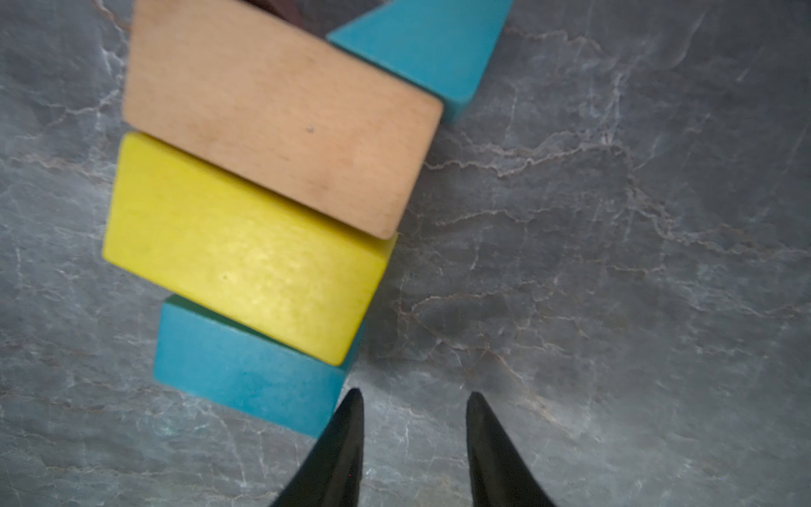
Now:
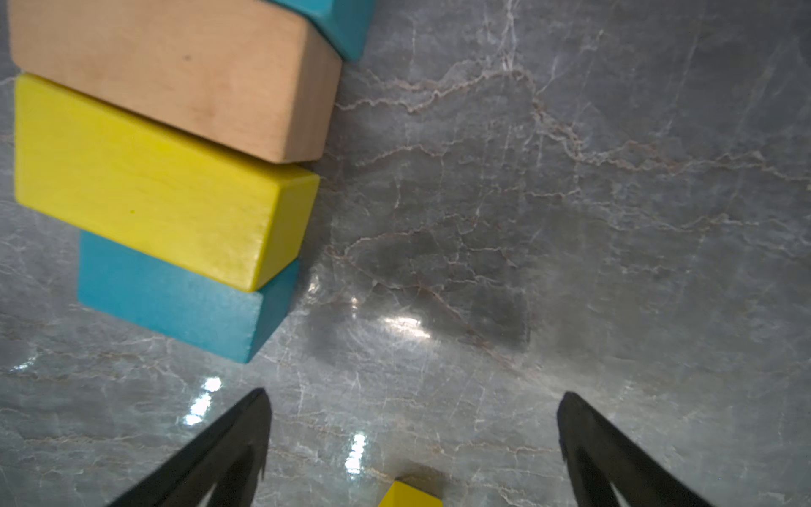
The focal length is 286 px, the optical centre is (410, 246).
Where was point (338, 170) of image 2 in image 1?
[417, 227]
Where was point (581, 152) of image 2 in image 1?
[670, 231]
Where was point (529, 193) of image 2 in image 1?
[611, 266]
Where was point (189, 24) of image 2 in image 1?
[317, 96]
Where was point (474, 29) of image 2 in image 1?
[578, 102]
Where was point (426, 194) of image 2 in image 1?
[505, 259]
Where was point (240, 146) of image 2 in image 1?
[350, 221]
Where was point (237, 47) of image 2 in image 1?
[364, 124]
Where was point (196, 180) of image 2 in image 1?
[298, 251]
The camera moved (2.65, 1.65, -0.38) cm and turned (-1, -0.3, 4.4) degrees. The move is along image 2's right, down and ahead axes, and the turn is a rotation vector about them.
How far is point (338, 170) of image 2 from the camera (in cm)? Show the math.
Match in image 1: (417, 227)
Lens distortion: small
Without the rotation = (417, 227) rotated by (1, 0.3, -4.4) degrees = (417, 221)
Disparity in x = 417 - 338 = 79 px
Pixels from centre = 417 - 410 = 7 px
Depth = (focal length × move right - pixels from centre × move ahead) / disparity = (286 × 2.65 - 7 × (-0.38)) / 79 = (757.9 - (-2.66)) / 79 = 760.56 / 79 = 9.6 cm
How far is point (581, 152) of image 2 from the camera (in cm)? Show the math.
Match in image 1: (670, 231)
Lens distortion: small
Without the rotation = (670, 231) rotated by (1, 0.3, -4.4) degrees = (671, 206)
Disparity in x = 671 - 581 = 90 px
Pixels from centre = 671 - 410 = 261 px
Depth = (focal length × move right - pixels from centre × move ahead) / disparity = (286 × 2.65 - 261 × (-0.38)) / 90 = (757.9 - (-99.18)) / 90 = 857.08 / 90 = 9.5 cm
